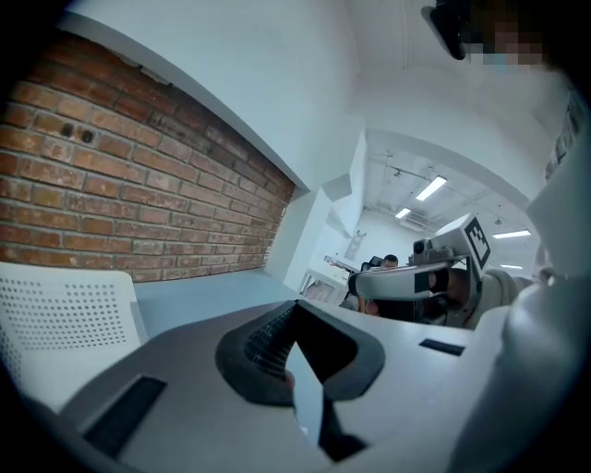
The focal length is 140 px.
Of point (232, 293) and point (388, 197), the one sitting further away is point (388, 197).
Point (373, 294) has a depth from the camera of 5 inches.
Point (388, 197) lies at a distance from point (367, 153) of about 83 inches.
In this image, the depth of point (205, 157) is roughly 17 inches.
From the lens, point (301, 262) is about 45 inches away.
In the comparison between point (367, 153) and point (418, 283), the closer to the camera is point (418, 283).
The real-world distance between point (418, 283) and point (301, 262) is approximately 42 inches.
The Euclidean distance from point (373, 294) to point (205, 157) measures 25 inches.
